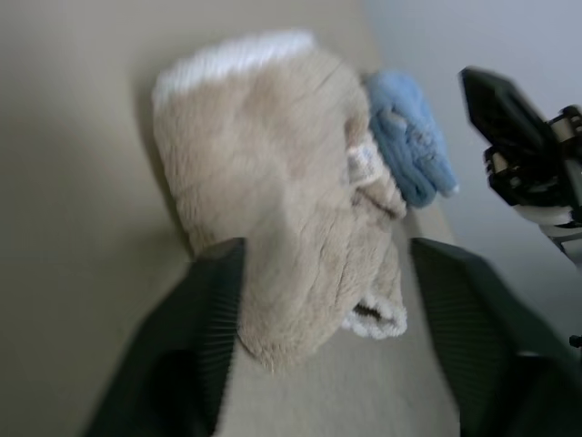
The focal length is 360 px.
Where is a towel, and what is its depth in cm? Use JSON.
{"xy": [409, 137], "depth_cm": 34.8}
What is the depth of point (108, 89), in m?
0.118
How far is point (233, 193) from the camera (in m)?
0.127
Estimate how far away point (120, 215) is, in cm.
10.8
